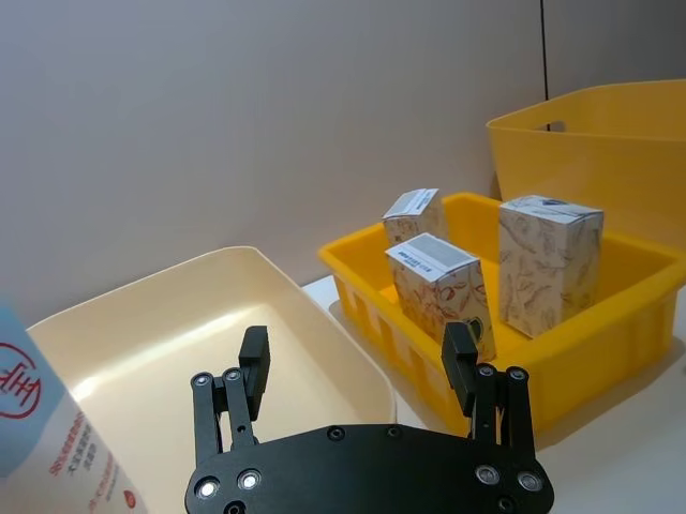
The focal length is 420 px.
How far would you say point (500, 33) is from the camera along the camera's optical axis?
509 millimetres

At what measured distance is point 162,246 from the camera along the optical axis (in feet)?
1.436

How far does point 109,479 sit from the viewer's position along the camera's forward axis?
21.7cm

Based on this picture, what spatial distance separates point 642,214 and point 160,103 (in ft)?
1.464

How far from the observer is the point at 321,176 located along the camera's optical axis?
0.479 m

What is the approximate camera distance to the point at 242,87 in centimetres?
41.7

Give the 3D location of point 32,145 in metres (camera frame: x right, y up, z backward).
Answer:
(-0.272, 0.100, -0.366)

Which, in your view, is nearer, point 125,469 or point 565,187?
point 125,469

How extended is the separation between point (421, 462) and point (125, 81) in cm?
40.2

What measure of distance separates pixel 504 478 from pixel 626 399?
0.659 feet

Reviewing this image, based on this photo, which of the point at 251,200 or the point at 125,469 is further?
the point at 251,200

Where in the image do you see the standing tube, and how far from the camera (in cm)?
(44, 450), 18.8 cm

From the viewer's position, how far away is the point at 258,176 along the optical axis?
452mm

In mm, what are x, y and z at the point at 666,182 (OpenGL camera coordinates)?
(257, 61, -330)

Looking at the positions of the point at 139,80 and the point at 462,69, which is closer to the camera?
the point at 139,80

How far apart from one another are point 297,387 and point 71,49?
34.3 cm

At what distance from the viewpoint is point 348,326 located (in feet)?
1.327

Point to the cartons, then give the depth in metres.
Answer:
(438, 289), 0.249 metres

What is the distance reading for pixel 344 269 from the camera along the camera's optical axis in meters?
0.360
